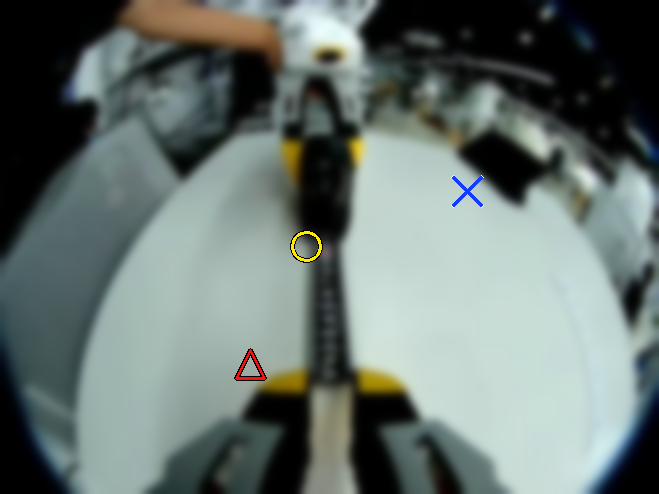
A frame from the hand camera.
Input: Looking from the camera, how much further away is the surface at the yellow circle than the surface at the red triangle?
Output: 8.2 cm
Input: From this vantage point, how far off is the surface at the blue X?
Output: 34.9 cm
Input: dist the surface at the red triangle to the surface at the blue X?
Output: 43.7 cm
